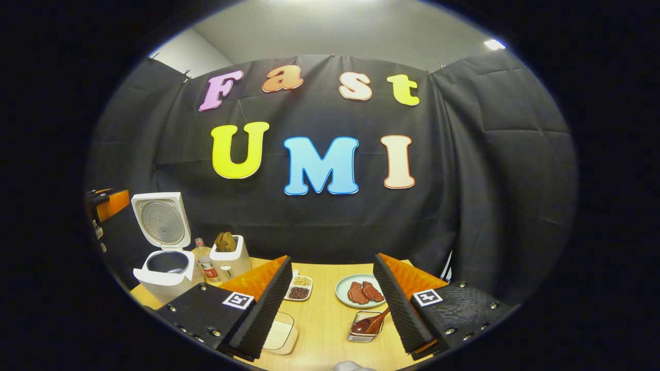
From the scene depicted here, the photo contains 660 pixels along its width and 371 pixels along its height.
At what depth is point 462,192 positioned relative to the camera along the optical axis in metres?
0.66

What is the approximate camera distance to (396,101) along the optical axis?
77.0 centimetres

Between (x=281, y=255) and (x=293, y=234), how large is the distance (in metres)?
0.15

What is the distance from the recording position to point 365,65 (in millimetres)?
756

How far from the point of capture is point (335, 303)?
42.5 cm

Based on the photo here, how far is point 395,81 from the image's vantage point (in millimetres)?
774

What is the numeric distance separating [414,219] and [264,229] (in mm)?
780

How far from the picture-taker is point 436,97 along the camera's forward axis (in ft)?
2.53

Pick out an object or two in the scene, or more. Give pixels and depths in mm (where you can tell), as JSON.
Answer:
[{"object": "light wooden worktop", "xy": [324, 319]}, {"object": "wire chopstick holder", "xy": [358, 337]}, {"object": "pale green plate", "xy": [344, 295], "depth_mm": 460}, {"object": "rice cooker", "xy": [164, 268]}, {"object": "shallow rectangular container", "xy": [281, 333]}, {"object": "bottle", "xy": [206, 264], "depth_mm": 421}]

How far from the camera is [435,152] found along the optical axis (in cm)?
79.2

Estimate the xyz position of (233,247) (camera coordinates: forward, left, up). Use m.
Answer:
(0.511, 0.363, -0.247)

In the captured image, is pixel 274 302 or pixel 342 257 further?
pixel 342 257

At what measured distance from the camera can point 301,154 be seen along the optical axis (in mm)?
758

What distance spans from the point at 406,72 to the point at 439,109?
1.221 ft

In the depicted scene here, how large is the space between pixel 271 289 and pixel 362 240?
30.53 inches

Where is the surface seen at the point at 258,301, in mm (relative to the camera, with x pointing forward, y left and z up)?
(64, 39, -69)

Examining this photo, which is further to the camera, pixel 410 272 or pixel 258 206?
pixel 258 206
